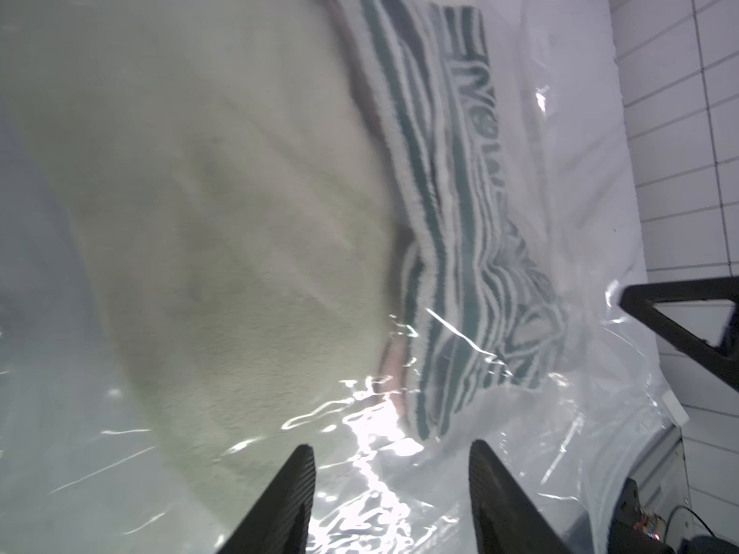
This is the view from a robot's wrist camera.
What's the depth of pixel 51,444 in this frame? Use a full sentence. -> From where the picture was taken, pixel 51,444 is about 6 inches away.
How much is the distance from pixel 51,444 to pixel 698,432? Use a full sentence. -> The estimated distance from pixel 698,432 to pixel 51,444 is 31 inches.
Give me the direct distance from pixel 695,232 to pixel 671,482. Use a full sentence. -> Pixel 695,232 and pixel 671,482 are 15 inches apart.
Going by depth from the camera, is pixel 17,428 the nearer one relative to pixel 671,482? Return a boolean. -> True
